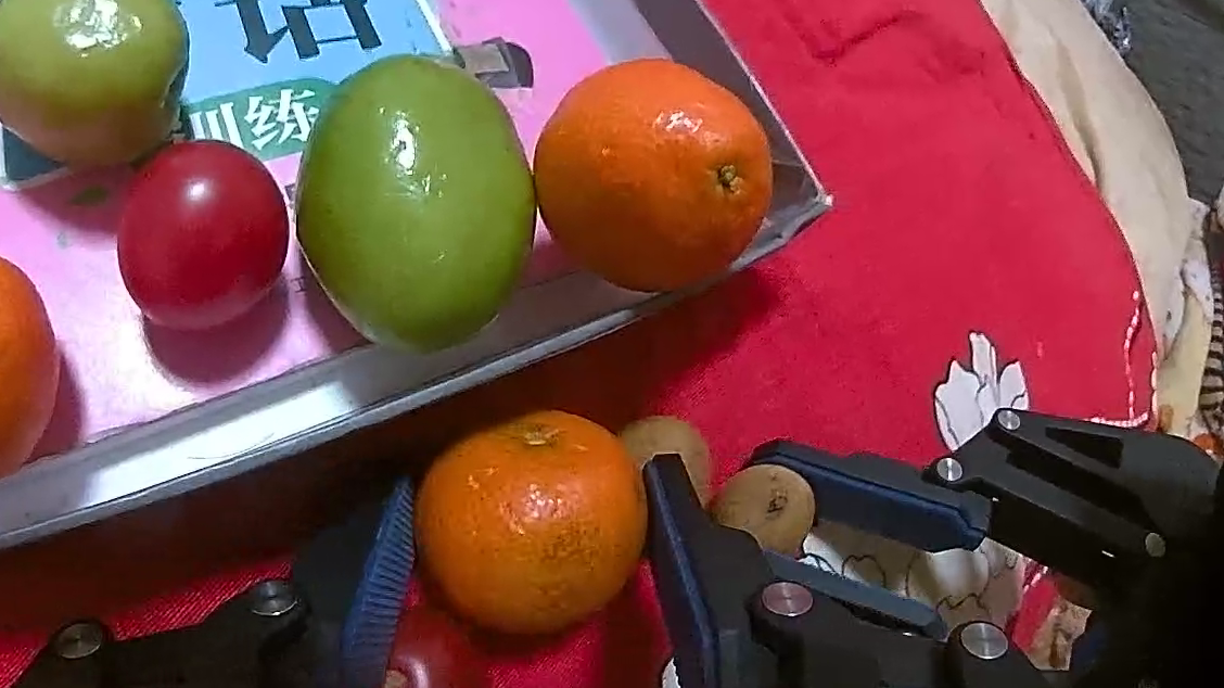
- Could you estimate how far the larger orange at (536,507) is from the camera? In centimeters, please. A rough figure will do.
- Approx. 10 cm
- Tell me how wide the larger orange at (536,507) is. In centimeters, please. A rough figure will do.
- Approx. 4 cm
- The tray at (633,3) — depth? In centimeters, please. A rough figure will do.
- Approx. 18 cm
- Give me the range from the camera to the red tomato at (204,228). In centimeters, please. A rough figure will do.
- Approx. 10 cm
